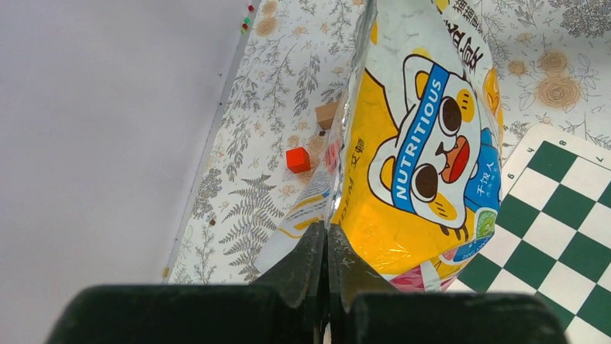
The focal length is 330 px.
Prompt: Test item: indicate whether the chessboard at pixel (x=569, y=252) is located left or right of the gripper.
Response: That's right.

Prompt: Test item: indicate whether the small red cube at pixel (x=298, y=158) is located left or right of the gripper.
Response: That's left.

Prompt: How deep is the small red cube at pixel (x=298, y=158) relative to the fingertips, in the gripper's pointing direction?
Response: 23.6 centimetres forward.

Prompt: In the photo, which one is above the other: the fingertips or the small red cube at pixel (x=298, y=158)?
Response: In the photo, the small red cube at pixel (x=298, y=158) is above the fingertips.

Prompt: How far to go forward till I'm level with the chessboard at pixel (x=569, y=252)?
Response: The chessboard at pixel (x=569, y=252): 8.5 centimetres.

